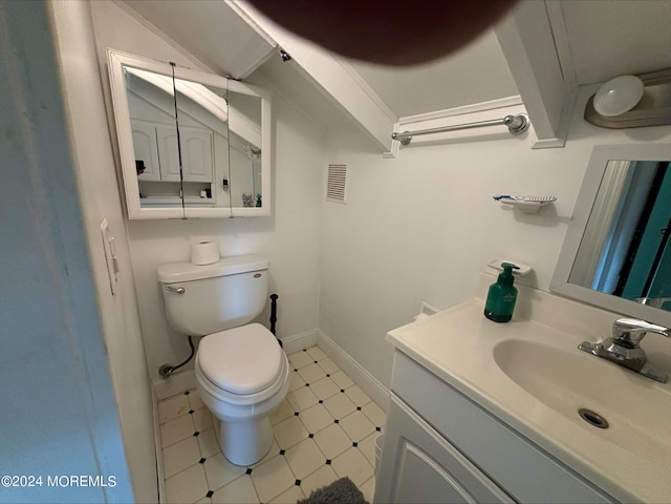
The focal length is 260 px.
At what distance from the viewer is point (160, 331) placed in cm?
140

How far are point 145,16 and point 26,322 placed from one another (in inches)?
51.6

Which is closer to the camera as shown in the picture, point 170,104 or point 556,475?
point 556,475

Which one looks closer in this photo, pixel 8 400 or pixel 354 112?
pixel 8 400

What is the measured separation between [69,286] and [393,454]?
0.89 m

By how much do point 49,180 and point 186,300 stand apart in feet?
3.53

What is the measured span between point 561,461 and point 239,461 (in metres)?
1.23

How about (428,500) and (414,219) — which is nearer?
(428,500)

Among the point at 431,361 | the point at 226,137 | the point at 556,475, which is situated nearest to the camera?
the point at 556,475

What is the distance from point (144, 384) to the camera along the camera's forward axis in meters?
1.07

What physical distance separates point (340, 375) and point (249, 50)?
5.85 feet

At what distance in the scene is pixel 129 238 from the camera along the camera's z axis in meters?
1.20

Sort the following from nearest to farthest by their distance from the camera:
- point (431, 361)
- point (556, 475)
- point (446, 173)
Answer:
point (556, 475)
point (431, 361)
point (446, 173)

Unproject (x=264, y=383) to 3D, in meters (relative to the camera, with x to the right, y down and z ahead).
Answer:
(-0.28, 0.52, 1.04)

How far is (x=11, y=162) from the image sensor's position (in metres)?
0.30

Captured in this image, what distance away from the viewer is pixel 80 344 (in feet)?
1.22

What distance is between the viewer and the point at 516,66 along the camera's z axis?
609 mm

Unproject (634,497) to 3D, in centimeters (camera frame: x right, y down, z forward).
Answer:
(44, 36, 39)

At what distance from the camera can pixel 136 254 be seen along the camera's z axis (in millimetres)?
1239

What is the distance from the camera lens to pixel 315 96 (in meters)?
1.33

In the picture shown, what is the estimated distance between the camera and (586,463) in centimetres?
43

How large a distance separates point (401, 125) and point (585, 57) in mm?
639

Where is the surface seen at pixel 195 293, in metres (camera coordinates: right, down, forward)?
(-0.68, 0.20, 1.28)
